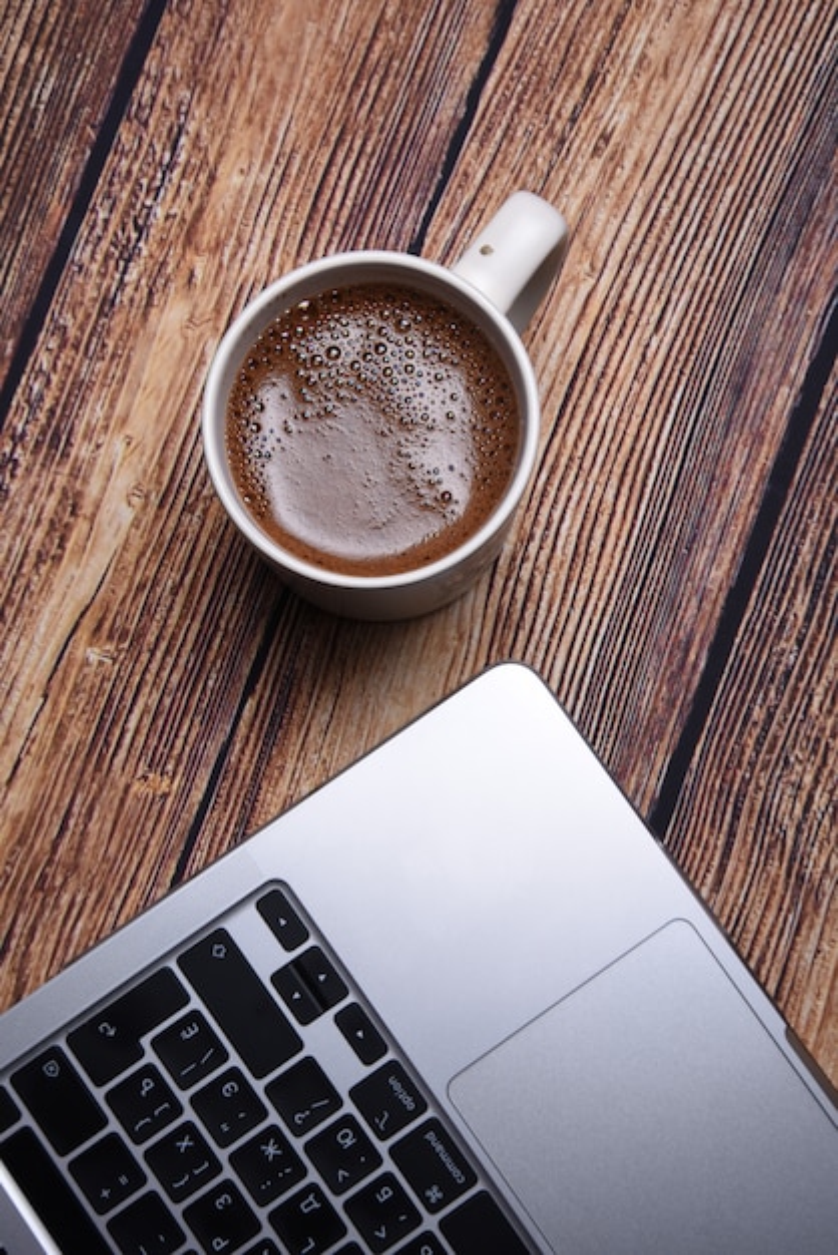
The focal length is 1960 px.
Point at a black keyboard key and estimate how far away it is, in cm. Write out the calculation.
Pixel: (239, 1003)
Opposite edges: (199, 943), (281, 1065)
Span in the image = √((281 − 199)² + (1065 − 943)²) = 147 px
Actual span ≈ 3.7 cm
Depth = focal length × actual span / span in the image = 1960 × 3.7 / 147 = 49.3 cm
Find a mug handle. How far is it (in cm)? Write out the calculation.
Pixel: (518, 255)
Opposite edges: (498, 307), (540, 197)
Span in the image = √((540 − 498)² + (307 − 197)²) = 118 px
Actual span ≈ 3.1 cm
Depth = focal length × actual span / span in the image = 1960 × 3.1 / 118 = 51.5 cm
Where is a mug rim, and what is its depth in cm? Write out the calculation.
Pixel: (293, 293)
Opposite edges: (309, 261), (422, 582)
Span in the image = √((422 − 309)² + (582 − 261)²) = 340 px
Actual span ≈ 8.7 cm
Depth = focal length × actual span / span in the image = 1960 × 8.7 / 340 = 50.2 cm
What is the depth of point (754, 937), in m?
0.54
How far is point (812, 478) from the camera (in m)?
0.55
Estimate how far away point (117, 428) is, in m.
0.55
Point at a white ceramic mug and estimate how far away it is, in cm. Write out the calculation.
Pixel: (488, 305)
Opposite edges: (303, 594), (516, 193)
Span in the image = √((516 − 303)² + (594 − 193)²) = 454 px
Actual span ≈ 11.7 cm
Depth = focal length × actual span / span in the image = 1960 × 11.7 / 454 = 50.5 cm
